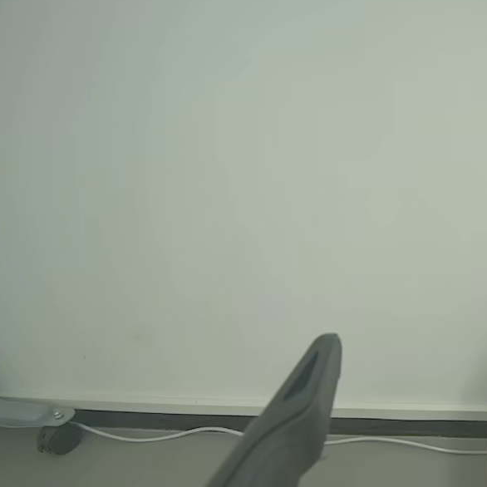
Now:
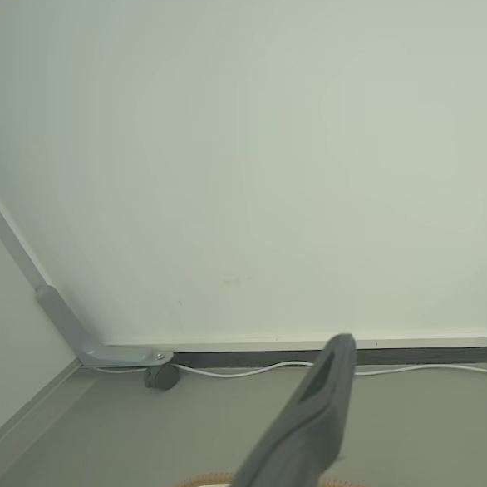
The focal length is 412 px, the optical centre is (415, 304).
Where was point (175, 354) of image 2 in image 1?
[78, 412]
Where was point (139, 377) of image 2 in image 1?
[33, 437]
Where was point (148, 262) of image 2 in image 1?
[45, 309]
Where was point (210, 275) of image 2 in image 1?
[118, 328]
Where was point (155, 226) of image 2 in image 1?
[53, 271]
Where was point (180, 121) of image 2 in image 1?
[81, 157]
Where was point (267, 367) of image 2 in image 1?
[185, 431]
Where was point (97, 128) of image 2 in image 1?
out of view
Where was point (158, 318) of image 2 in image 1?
[58, 371]
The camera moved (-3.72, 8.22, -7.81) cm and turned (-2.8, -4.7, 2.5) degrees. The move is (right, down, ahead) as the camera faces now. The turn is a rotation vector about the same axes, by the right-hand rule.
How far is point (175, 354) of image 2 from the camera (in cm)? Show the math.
Match in image 1: (78, 412)
Lens distortion: too large to triangulate
Estimated depth ≈ 89.5 cm
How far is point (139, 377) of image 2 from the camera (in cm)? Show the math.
Match in image 1: (33, 437)
Lens distortion: too large to triangulate
Estimated depth ≈ 91.9 cm
